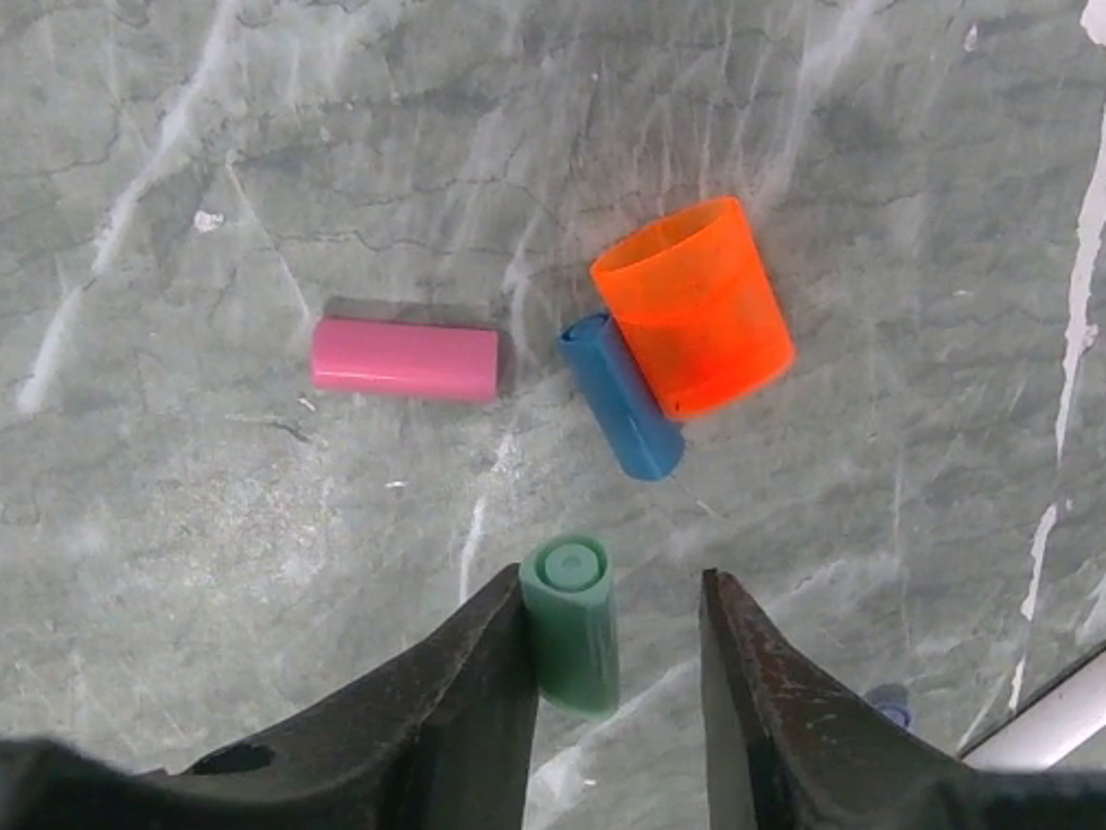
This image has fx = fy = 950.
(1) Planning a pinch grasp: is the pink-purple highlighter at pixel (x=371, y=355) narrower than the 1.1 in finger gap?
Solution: yes
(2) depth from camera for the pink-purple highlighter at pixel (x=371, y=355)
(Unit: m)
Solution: 0.156 m
